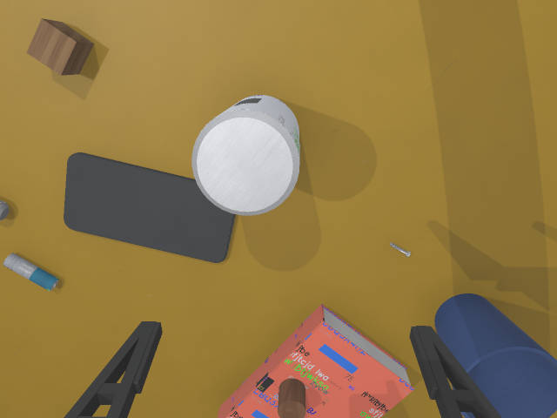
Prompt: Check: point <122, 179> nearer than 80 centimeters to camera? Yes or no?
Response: Yes.

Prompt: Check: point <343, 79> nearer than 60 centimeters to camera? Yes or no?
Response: Yes.

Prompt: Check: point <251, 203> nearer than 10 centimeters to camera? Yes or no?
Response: No.

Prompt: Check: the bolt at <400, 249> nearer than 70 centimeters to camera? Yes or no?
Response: Yes.

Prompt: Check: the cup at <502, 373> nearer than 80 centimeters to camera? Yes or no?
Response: Yes.

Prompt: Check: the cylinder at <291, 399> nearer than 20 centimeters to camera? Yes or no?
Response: No.

